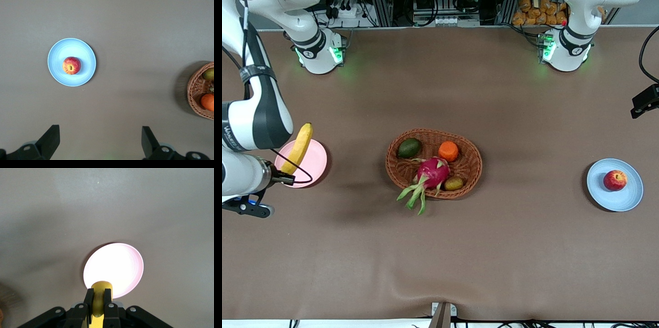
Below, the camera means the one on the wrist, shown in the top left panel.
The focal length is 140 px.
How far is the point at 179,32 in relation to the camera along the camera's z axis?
56.8 cm

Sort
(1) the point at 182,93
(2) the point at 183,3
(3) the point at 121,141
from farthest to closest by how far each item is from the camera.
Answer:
(3) the point at 121,141, (1) the point at 182,93, (2) the point at 183,3

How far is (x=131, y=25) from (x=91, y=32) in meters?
0.16

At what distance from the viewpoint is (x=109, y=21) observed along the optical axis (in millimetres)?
564

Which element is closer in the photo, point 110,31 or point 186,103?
point 110,31

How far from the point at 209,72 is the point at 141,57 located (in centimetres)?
26.9

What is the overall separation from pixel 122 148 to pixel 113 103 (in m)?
0.24

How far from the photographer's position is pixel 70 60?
0.53m

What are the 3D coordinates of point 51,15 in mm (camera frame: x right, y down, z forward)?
(-221, -258, 564)

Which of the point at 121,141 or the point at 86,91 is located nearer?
the point at 86,91

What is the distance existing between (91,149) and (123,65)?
1.425 ft

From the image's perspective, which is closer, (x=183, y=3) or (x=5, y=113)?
(x=183, y=3)

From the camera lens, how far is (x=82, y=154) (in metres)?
0.68

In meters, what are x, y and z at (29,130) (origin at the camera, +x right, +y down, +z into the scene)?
(-0.367, 0.240, 0.662)

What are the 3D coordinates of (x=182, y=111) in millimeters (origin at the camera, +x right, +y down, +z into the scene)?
(350, 149, 633)

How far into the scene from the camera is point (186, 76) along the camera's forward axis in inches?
23.72

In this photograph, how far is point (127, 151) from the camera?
2.216 feet

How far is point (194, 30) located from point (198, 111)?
341 mm

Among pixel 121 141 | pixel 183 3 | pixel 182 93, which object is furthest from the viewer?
pixel 121 141

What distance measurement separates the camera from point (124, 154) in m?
0.68

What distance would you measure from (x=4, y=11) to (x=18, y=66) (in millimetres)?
220

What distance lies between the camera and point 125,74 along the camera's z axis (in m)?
0.60

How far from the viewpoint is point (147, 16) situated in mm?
558
